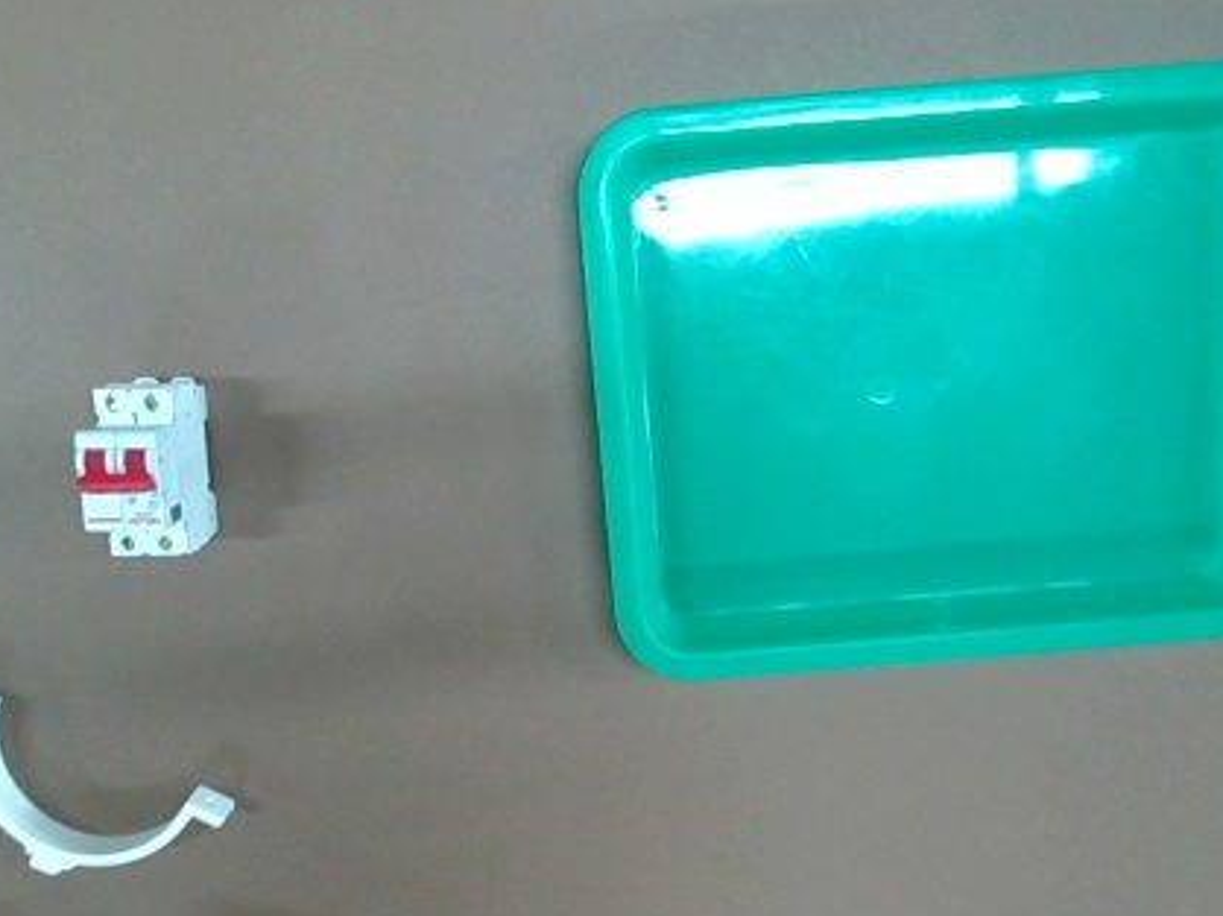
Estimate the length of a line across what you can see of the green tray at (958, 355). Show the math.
Real size: about 26.4 cm
Edge pixels: (947, 87), (994, 653)
Size in the image = sqrt((994 - 947)^2 + (653 - 87)^2) = 568 px
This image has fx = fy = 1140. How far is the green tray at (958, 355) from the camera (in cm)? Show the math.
Distance = focal length * real size / size in the image = 1140 * 26.4 / 568 = 53.0 cm
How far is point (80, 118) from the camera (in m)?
0.517
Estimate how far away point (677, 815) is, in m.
0.602
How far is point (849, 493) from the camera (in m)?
0.560
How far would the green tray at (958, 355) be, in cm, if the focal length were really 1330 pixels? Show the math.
Distance = focal length * real size / size in the image = 1330 * 26.4 / 568 = 61.8 cm
